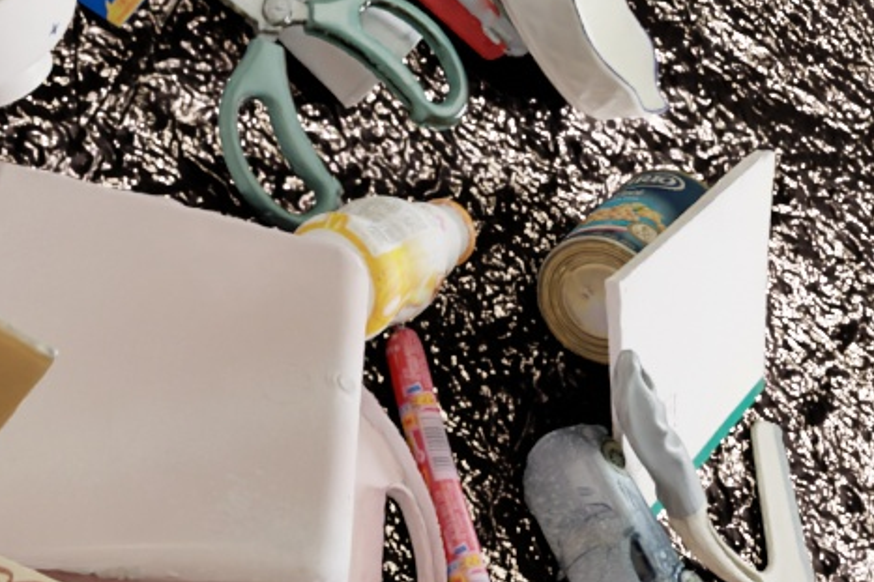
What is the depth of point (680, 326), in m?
0.904
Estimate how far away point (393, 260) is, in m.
0.802
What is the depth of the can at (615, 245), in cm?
95.0
